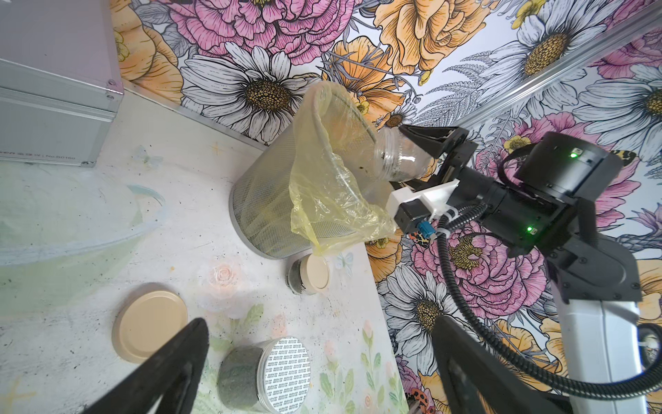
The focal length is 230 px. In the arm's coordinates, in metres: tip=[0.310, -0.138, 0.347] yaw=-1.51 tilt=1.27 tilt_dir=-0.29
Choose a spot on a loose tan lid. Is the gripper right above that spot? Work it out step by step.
Loose tan lid: pixel (149, 324)
Where the gripper would land: (114, 368)
Offset right in the image ≈ 0.017 m
Offset up in the image ≈ 0.045 m
Image right, in the arm's axes = (cos(yaw), sin(yaw)) = (cos(-1.51), sin(-1.51)) = (0.061, -0.998)
Image up, in the arm's axes = (-sin(yaw), cos(yaw)) = (0.998, 0.061)
Move = offset right × image right + offset up × image up = 0.017 × (0.061, -0.998) + 0.045 × (0.998, 0.061) = (0.046, -0.014) m
Target = tip + move = (0.310, -0.138) + (0.046, -0.014) = (0.356, -0.152) m
Length of the move = √(0.046² + (-0.014)²) = 0.048 m
Lined up (within 0.02 m)? 0.048 ≥ 0.02, so no
